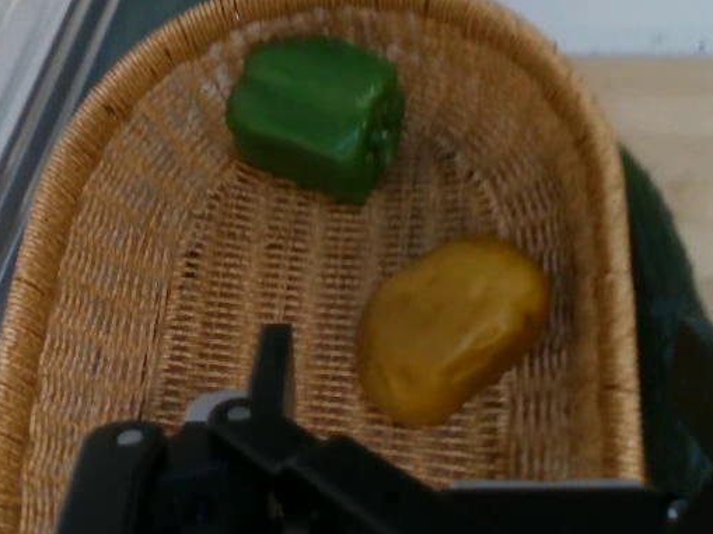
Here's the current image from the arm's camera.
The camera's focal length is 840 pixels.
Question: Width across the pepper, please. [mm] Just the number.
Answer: 86

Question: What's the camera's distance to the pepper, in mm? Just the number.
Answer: 387

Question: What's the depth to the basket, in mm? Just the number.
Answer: 419

